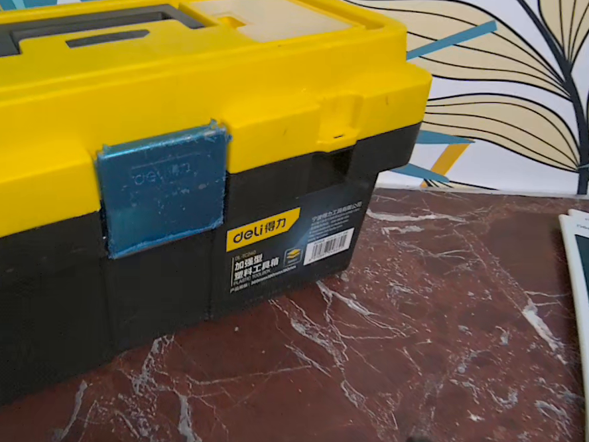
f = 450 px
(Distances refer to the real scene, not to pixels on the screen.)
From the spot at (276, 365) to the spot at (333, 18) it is 21.1 centimeters.
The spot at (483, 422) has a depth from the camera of 30.7 centimeters.
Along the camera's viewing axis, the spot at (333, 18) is 29.0 centimeters out.
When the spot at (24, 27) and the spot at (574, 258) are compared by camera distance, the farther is the spot at (574, 258).
